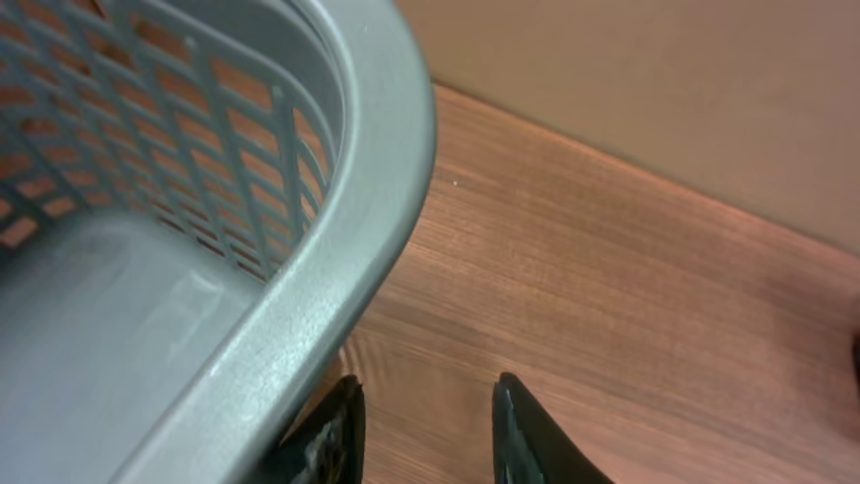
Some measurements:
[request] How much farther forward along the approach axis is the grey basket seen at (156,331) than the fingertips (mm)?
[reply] 166 millimetres
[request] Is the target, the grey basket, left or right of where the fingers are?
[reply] left
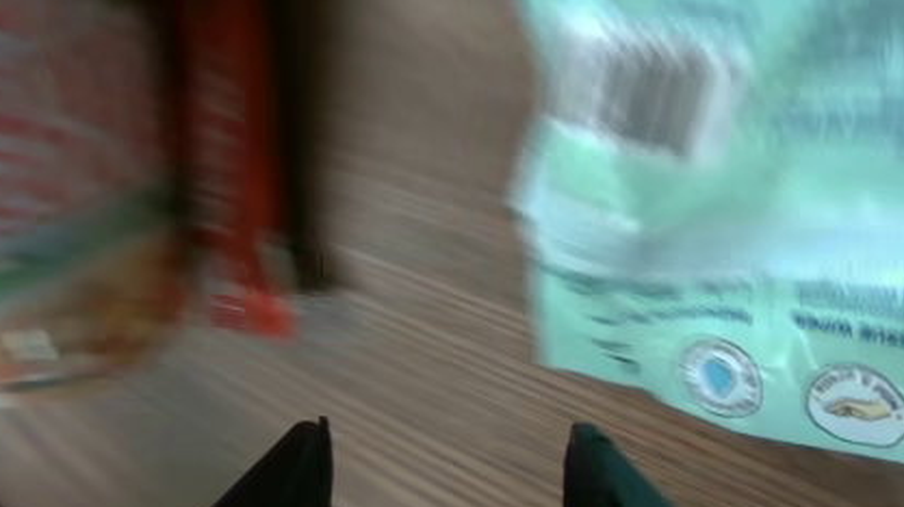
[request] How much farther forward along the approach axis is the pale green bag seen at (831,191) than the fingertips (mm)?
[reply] 28 millimetres
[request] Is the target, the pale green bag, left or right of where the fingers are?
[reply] right
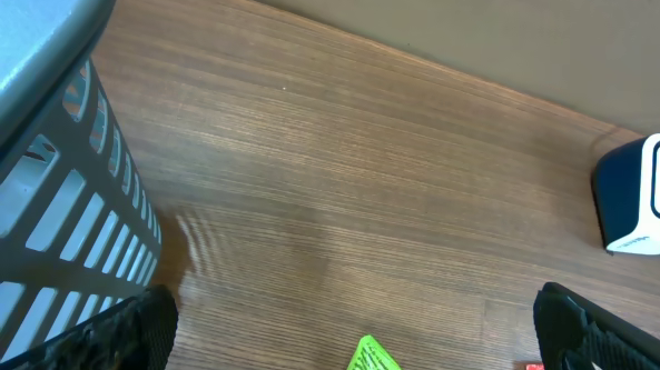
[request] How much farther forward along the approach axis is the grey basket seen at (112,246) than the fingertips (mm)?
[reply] 85 millimetres
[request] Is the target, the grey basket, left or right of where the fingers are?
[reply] left
